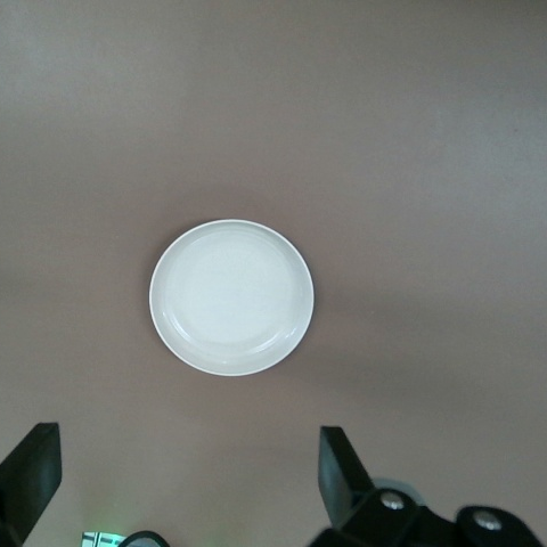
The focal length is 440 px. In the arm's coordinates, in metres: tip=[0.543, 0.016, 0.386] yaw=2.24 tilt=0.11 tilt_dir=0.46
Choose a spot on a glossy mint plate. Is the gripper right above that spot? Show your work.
Glossy mint plate: at (231, 291)
Where the gripper would land: (218, 253)
Offset right in the image ≈ 0.017 m
Offset up in the image ≈ -0.046 m
Image right, in the arm's axes = (cos(yaw), sin(yaw)) = (cos(2.24), sin(2.24)) = (-0.620, 0.784)
Image up, in the arm's axes = (-sin(yaw), cos(yaw)) = (-0.784, -0.620)
Move = offset right · image right + offset up · image up = 0.017 · (-0.620, 0.784) + (-0.046) · (-0.784, -0.620) = (0.026, 0.042) m
Target = tip + move = (0.543, 0.016) + (0.026, 0.042) = (0.569, 0.058) m
Length of the move = √(0.026² + 0.042²) = 0.049 m
Lined up (within 0.02 m)? 0.049 ≥ 0.02, so no
